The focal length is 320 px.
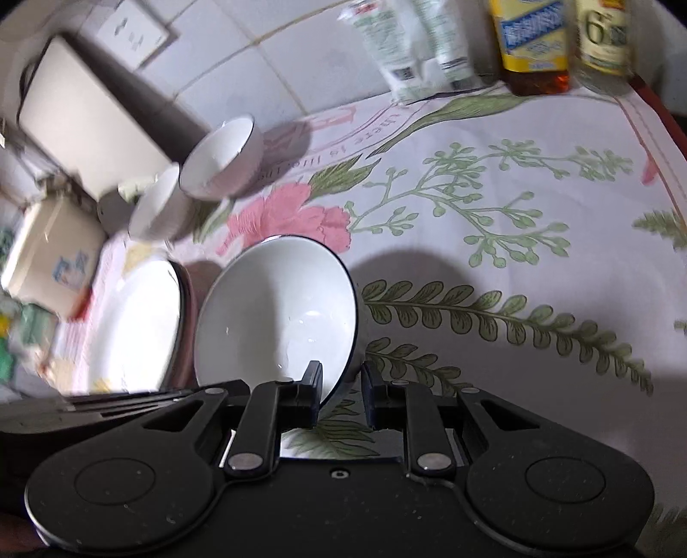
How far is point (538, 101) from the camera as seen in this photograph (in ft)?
0.742

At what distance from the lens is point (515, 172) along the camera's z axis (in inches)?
8.41

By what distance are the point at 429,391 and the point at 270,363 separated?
5.12 inches

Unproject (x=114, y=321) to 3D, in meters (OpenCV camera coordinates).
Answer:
(-0.289, 0.028, 0.337)

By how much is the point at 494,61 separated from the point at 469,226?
218 millimetres

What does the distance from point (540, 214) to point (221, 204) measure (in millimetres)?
351

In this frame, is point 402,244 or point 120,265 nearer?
point 402,244

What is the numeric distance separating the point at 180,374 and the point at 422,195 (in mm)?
253

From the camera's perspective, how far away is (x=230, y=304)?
196mm

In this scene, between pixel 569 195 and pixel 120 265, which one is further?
pixel 120 265

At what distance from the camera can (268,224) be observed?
31.5 centimetres

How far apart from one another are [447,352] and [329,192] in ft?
0.610

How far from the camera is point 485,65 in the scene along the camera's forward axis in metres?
0.248

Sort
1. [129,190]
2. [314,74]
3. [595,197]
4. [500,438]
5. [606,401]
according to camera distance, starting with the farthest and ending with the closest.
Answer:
[129,190]
[314,74]
[595,197]
[606,401]
[500,438]

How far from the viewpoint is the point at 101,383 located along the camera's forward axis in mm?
301

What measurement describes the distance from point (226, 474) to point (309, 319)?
144 millimetres

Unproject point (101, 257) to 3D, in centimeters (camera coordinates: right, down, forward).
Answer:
(-49.5, -8.7, 52.8)

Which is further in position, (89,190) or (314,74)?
(89,190)

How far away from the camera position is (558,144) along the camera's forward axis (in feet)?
0.666

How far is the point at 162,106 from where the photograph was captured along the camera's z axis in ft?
1.166

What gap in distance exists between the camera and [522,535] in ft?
0.111

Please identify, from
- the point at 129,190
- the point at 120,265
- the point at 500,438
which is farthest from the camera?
the point at 120,265

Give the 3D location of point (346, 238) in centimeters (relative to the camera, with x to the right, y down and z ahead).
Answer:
(0.5, -5.1, 26.2)
